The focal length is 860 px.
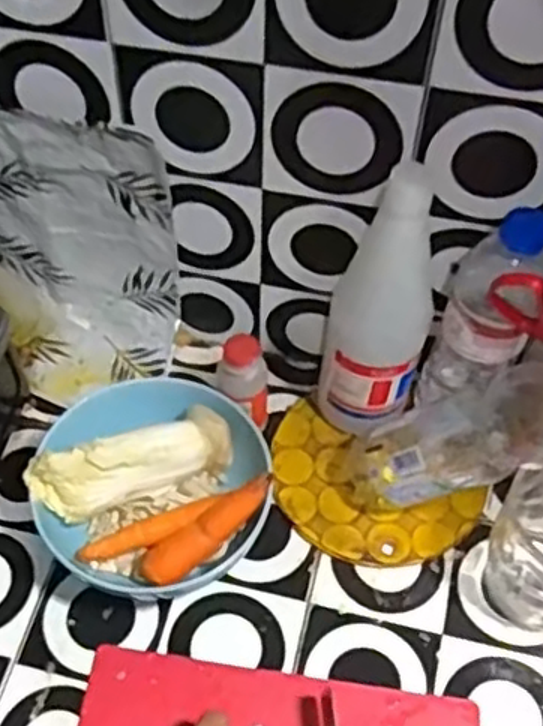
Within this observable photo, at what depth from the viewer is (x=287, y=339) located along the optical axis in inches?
28.80

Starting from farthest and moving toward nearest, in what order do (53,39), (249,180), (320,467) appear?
1. (320,467)
2. (249,180)
3. (53,39)

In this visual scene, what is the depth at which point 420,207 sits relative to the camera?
543 millimetres

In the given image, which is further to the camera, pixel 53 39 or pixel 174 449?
pixel 174 449

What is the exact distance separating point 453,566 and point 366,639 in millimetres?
89

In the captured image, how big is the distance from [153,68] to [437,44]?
177 millimetres

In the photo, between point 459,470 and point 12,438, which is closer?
point 459,470

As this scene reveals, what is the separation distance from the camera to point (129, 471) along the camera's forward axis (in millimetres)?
615

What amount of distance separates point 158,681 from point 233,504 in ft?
0.452

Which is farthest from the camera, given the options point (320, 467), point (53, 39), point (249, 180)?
point (320, 467)

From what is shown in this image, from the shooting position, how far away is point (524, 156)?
0.554 m

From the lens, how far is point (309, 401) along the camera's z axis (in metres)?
0.730

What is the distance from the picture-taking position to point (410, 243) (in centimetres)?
56.1

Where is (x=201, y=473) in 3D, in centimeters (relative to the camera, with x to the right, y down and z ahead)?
(-5.4, 8.5, 65.7)

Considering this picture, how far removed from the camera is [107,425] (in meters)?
0.644

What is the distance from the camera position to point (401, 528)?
65.9 cm

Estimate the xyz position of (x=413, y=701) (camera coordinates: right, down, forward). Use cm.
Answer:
(9.9, 23.6, 59.0)

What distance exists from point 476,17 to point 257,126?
0.152 metres

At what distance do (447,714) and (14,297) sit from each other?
490mm

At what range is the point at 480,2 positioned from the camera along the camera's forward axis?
0.483 metres

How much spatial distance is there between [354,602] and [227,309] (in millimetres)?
261

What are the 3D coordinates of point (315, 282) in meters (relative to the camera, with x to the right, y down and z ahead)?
(0.033, -0.060, 0.660)

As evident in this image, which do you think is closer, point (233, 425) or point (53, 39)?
point (53, 39)
